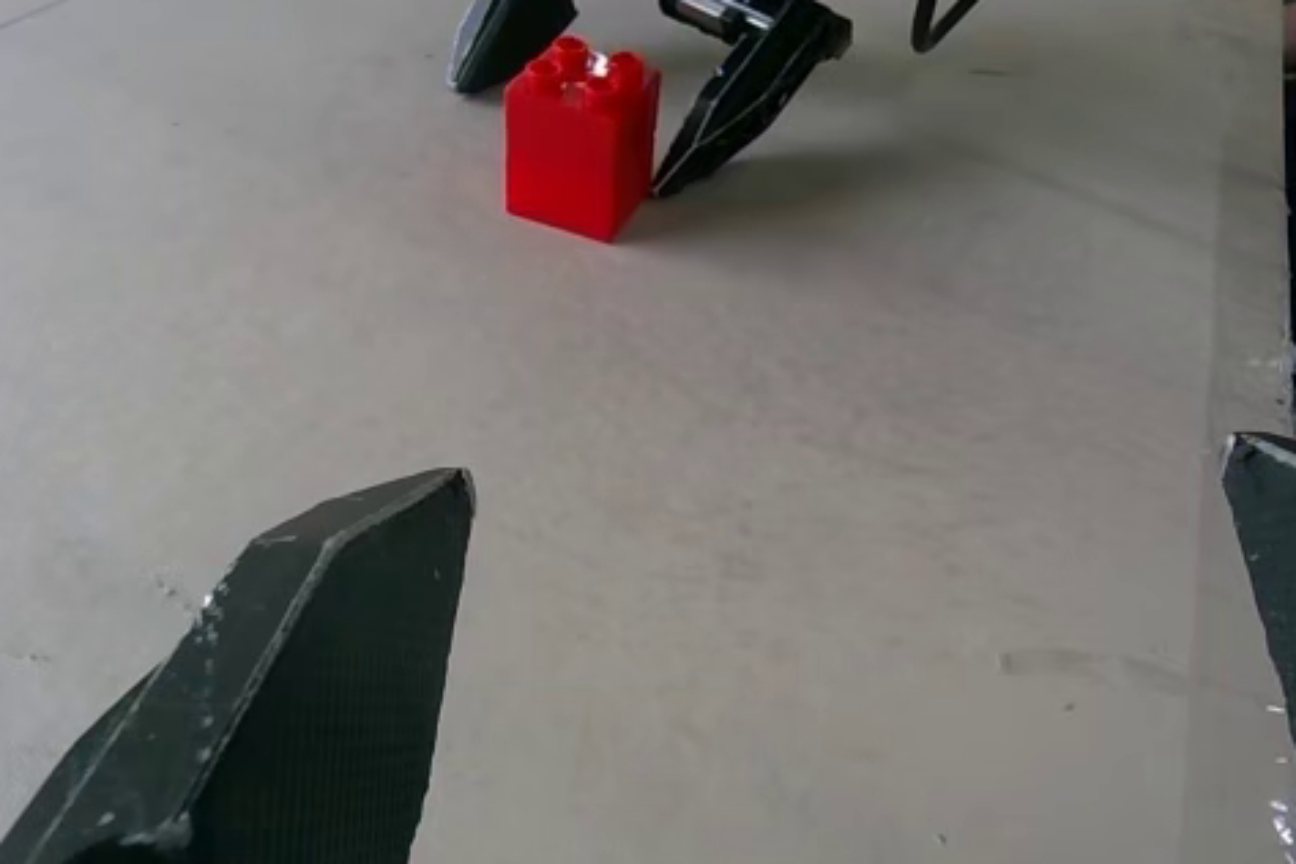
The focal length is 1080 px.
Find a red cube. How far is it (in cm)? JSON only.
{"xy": [578, 108], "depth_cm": 27.1}
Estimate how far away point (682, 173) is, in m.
0.31
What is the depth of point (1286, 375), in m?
0.28
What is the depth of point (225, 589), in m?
0.07
